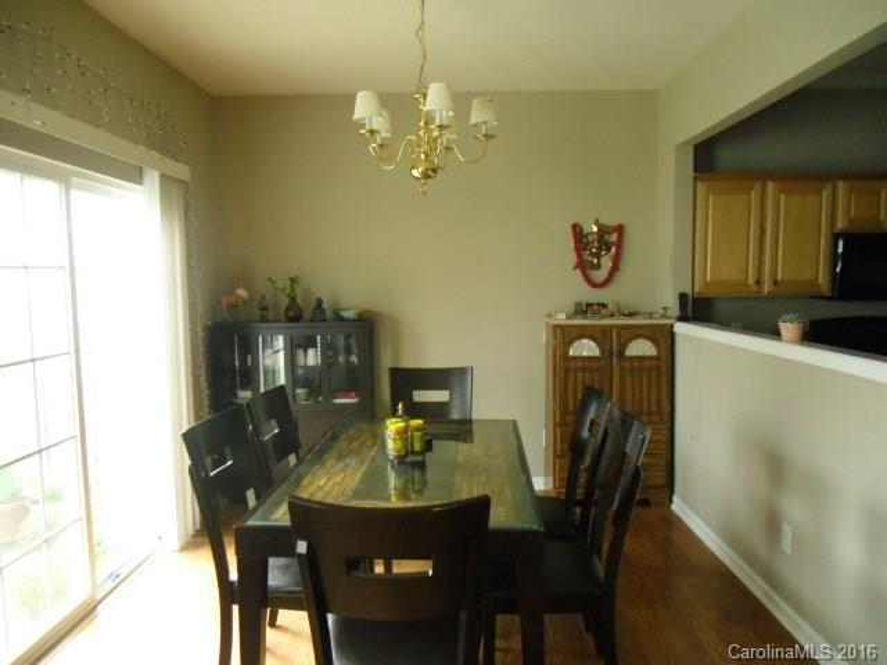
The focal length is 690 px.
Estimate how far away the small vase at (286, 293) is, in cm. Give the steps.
Edges: (289, 276), (295, 322)
True size ~ 30.3 cm
Size in the image = sqrt((295 - 289)**2 + (322 - 276)**2) = 46 px
Depth = focal length * true size / size in the image = 690 * 30.3 / 46 = 454.5 cm
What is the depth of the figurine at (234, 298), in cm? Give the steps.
Edges: (237, 278), (237, 319)
True size ~ 26.9 cm
Size in the image = 319 - 278 = 41 px
Depth = focal length * true size / size in the image = 690 * 26.9 / 41 = 452.7 cm
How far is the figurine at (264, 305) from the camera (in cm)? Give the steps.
Edges: (263, 293), (263, 321)
True size ~ 18.6 cm
Size in the image = 321 - 293 = 28 px
Depth = focal length * true size / size in the image = 690 * 18.6 / 28 = 458.4 cm
